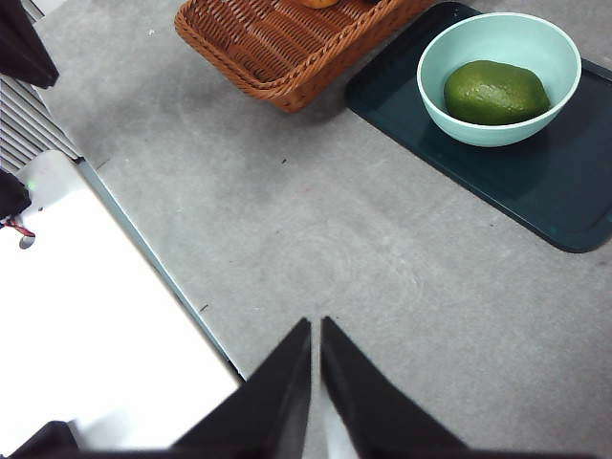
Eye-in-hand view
**Along the viewing direction, how far away is the spot at pixel column 380, row 141?**
40.9 centimetres

**Along the viewing direction, how far away is the bowl at column 449, row 50?**
37.3 centimetres

**Along the viewing direction, how far away is the spot at pixel column 184, row 311?**
37.9 centimetres

**Along the viewing direction, how far away is the spot at pixel column 79, row 326?**
39.7 centimetres

